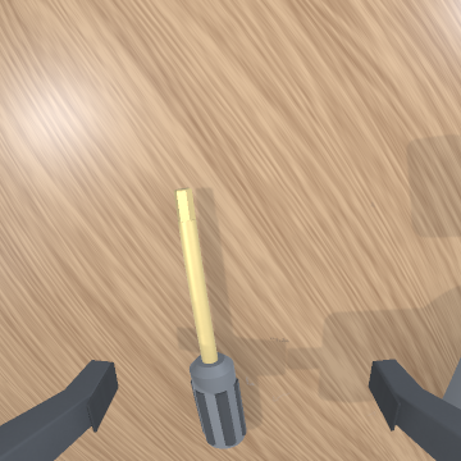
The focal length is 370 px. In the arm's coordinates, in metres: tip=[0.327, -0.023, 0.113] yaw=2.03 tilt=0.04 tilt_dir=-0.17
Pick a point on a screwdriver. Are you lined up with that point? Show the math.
Screwdriver: pixel (211, 364)
Spot straight below the gripper: (245, 328)
Error right in the picture ≈ -0.012 m
Error up in the picture ≈ -0.009 m
Picture right, in the arm's axes = (cos(yaw), sin(yaw)) = (cos(2.03), sin(2.03)) = (-0.443, 0.896)
Picture up, in the arm's axes = (-sin(yaw), cos(yaw)) = (-0.896, -0.443)
Move = error right × picture right + error up × picture up = -0.012 × (-0.443, 0.896) + (-0.009) × (-0.896, -0.443) = (0.013, -0.007) m
Goal = tip + move = (0.327, -0.023) + (0.013, -0.007) = (0.340, -0.030) m
Length of the move = √(0.013² + (-0.007)²) = 0.015 m
Lined up (within 0.02 m)? 0.015 < 0.02, so yes
